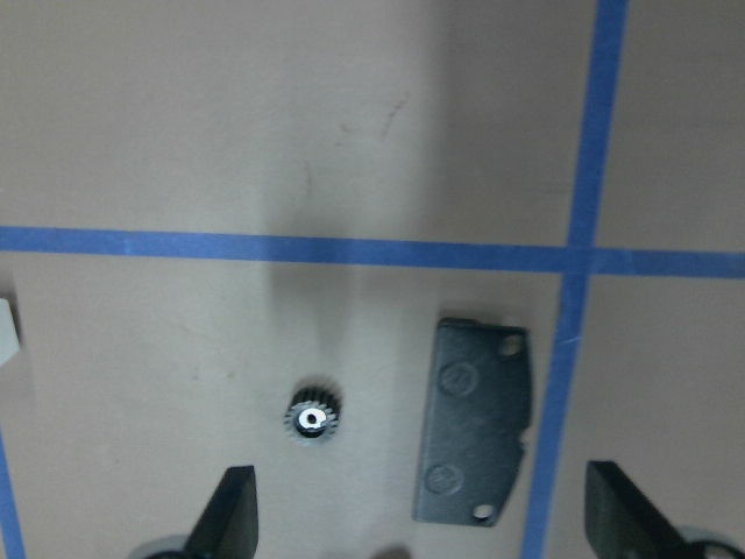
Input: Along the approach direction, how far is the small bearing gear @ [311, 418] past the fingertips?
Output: around 5.8 cm
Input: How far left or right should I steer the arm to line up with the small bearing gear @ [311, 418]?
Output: left: 3.9 cm
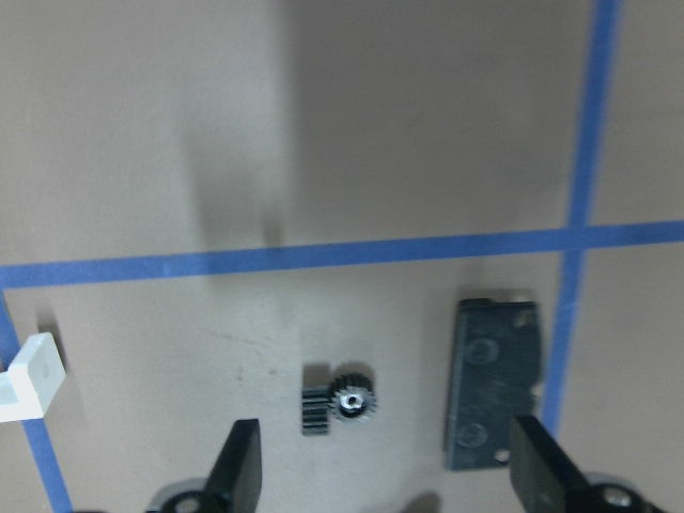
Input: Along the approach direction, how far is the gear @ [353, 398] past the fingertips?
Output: around 6.6 cm
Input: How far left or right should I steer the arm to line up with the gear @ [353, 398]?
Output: left: 0.9 cm
